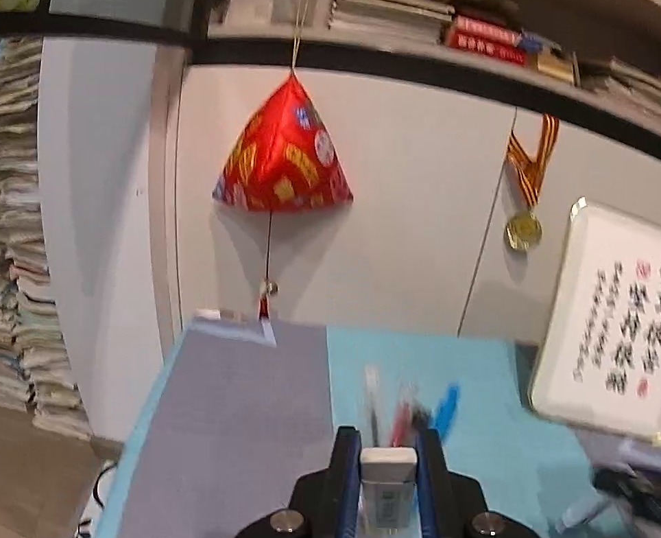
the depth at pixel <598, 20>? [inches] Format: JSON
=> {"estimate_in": 27.5}
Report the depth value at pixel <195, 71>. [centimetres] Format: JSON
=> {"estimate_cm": 57.9}
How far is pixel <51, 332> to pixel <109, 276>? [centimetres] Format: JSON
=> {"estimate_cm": 33.1}
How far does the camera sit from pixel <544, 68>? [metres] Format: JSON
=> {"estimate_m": 0.618}
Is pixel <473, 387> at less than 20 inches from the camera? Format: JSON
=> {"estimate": true}
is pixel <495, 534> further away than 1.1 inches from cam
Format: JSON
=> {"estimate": true}
